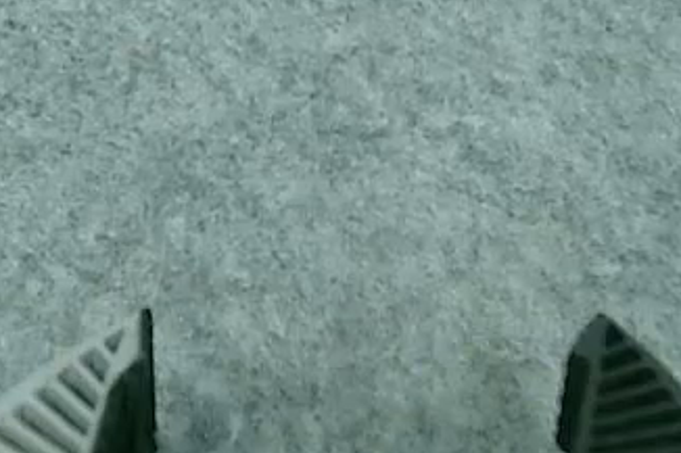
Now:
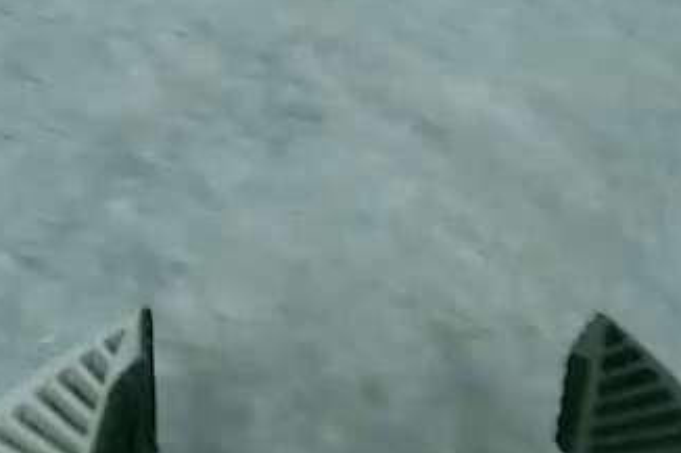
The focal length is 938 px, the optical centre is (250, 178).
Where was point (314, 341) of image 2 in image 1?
[365, 362]
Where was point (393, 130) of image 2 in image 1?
[444, 152]
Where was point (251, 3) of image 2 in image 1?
[304, 21]
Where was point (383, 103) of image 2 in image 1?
[434, 124]
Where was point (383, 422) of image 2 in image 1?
[433, 446]
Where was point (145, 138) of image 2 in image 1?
[199, 154]
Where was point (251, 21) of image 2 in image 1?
[304, 40]
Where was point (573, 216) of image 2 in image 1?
[622, 242]
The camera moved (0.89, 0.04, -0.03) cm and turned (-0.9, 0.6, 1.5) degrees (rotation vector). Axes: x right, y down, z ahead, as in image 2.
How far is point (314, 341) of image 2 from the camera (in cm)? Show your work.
Same point in image 1: (365, 362)
Lens distortion: small
With the camera's turn undone = (365, 362) rotated by (0.9, -0.6, -1.5) degrees = (359, 344)
Disparity in x = 359 - 314 = 45 px
Pixels from centre = 359 - 250 = 109 px
Depth = (focal length * move right - pixels from centre * move ahead) / disparity = (938 * 0.89 - 109 * (-0.03)) / 45 = (834.82 - (-3.27)) / 45 = 838.09 / 45 = 18.6 cm
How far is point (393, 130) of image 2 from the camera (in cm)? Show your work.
Same point in image 1: (444, 152)
Lens distortion: small
With the camera's turn undone = (444, 152) rotated by (0.9, -0.6, -1.5) degrees = (433, 132)
Disparity in x = 433 - 393 = 40 px
Pixels from centre = 433 - 250 = 183 px
Depth = (focal length * move right - pixels from centre * move ahead) / disparity = (938 * 0.89 - 183 * (-0.03)) / 40 = (834.82 - (-5.49)) / 40 = 840.31 / 40 = 21.0 cm
